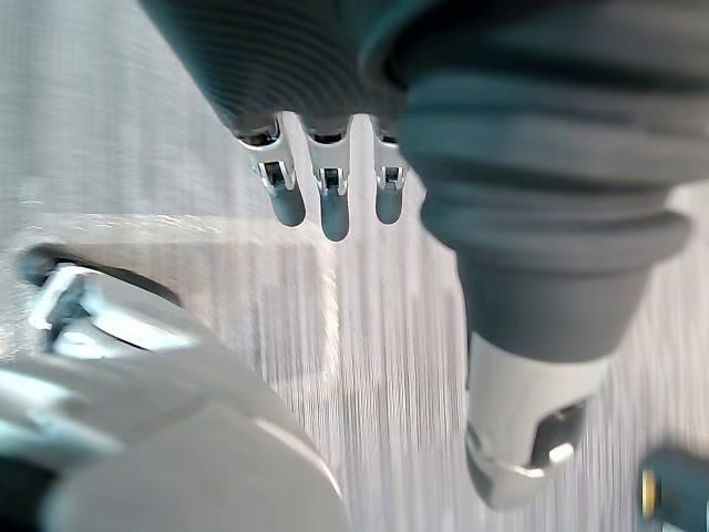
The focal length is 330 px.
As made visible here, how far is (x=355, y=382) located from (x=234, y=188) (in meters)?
0.393

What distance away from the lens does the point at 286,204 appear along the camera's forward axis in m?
0.161

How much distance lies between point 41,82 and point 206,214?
23.7cm

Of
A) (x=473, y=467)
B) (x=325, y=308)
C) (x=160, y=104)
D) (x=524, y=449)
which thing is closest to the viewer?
(x=524, y=449)

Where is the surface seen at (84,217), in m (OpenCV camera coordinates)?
(-0.360, -0.075, 0.432)

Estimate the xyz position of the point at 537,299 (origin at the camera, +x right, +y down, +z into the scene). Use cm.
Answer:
(3.5, 0.5, 6.6)

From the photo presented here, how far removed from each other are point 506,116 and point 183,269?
51.2 cm

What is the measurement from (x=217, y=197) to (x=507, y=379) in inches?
19.91

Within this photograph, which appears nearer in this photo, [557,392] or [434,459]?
[557,392]

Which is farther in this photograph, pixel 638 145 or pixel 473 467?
pixel 473 467

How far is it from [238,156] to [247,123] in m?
0.460

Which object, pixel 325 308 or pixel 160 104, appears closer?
pixel 160 104

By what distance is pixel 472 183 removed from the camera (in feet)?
0.197

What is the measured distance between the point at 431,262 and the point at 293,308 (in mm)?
304

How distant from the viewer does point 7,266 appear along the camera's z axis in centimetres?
39.3

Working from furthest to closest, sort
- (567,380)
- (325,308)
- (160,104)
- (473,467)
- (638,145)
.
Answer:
(325,308)
(160,104)
(473,467)
(567,380)
(638,145)

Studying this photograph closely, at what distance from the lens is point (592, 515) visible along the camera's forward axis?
103.5 cm

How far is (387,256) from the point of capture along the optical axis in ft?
2.095

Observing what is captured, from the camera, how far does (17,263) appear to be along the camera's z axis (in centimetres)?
39.8

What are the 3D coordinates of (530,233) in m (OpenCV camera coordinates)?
(0.029, -0.007, 0.059)

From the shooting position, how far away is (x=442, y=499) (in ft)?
2.416

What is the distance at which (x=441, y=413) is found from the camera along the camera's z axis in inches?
28.55

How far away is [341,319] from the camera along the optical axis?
0.599 m
